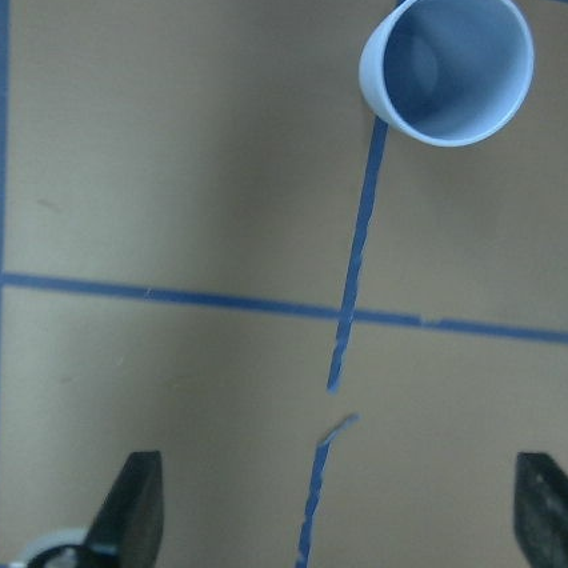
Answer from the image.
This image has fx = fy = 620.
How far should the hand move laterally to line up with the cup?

Right 91 millimeters.

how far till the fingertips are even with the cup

254 millimeters.

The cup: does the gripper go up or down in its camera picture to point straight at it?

Up.

